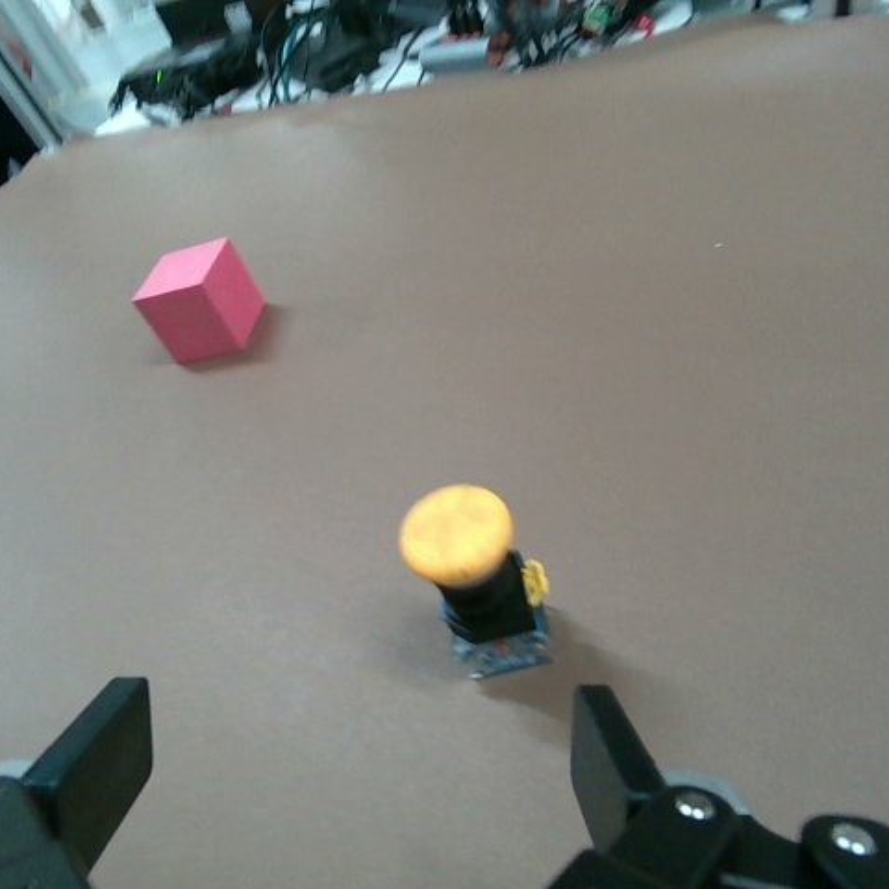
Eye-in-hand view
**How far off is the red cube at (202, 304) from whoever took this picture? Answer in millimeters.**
490 millimeters

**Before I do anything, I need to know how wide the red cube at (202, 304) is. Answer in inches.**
3.1 inches

